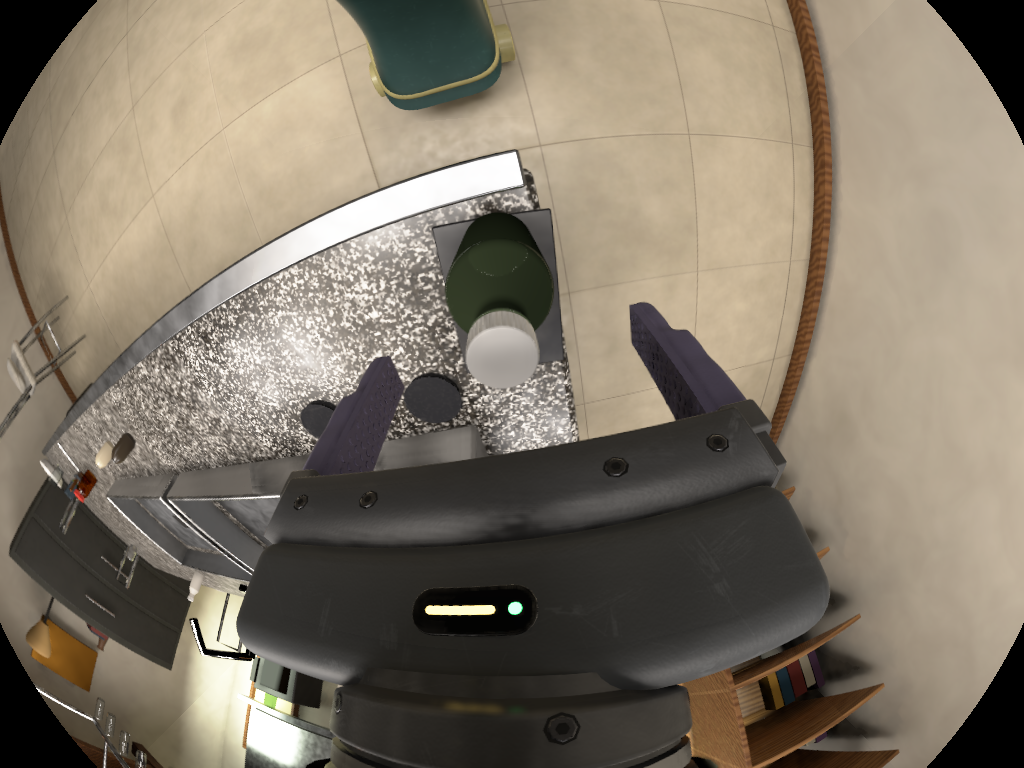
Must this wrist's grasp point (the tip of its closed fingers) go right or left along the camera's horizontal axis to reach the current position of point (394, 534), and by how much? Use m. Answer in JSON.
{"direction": "left", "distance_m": 0.021}

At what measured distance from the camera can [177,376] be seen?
1.283 feet

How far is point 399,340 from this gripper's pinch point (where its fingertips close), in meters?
0.27

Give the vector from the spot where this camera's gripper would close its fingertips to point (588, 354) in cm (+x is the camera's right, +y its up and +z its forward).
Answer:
(35.0, 11.8, 136.9)

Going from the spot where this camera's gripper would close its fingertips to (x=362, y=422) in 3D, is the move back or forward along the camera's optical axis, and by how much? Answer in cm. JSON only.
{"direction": "back", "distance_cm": 3.2}

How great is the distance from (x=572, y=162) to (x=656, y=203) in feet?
1.21

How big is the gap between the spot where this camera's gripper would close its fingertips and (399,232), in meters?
0.24

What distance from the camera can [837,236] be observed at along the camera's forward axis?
101.7cm

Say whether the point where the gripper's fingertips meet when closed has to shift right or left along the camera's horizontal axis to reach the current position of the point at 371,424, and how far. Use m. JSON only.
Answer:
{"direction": "left", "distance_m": 0.054}

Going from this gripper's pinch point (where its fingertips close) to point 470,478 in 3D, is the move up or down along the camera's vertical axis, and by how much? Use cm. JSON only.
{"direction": "down", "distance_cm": 3.5}

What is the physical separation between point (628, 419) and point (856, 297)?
1.43 metres

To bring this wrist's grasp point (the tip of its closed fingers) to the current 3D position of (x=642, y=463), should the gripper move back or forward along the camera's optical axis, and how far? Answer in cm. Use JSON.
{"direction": "back", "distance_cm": 9.4}

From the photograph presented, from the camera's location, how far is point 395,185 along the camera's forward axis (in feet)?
0.91

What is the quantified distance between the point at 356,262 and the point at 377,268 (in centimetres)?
2.6

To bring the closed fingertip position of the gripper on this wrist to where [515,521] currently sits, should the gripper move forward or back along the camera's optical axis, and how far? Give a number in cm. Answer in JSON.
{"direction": "back", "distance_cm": 9.8}

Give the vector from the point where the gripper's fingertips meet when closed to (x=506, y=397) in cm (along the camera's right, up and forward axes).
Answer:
(-0.6, -3.4, 29.5)

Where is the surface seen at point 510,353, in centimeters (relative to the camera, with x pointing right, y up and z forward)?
(-0.1, 1.3, 14.3)

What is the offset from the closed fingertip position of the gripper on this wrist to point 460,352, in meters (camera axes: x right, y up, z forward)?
(-0.060, 0.021, 0.252)

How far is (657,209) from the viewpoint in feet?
3.72

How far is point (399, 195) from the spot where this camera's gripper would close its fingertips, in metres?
0.24
